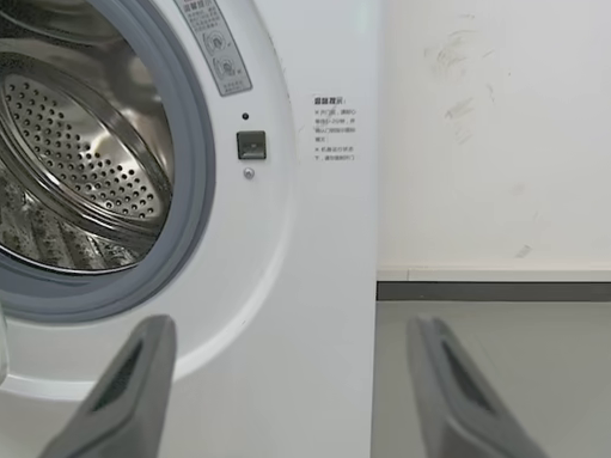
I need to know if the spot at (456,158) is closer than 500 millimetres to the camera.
No.
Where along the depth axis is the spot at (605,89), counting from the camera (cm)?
~101.4 centimetres.
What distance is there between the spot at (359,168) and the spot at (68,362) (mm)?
~349 millimetres.
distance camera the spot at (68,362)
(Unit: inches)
~22.4 inches.
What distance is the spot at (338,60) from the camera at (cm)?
~42.3 centimetres.
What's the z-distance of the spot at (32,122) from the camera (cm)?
~87.5 centimetres.
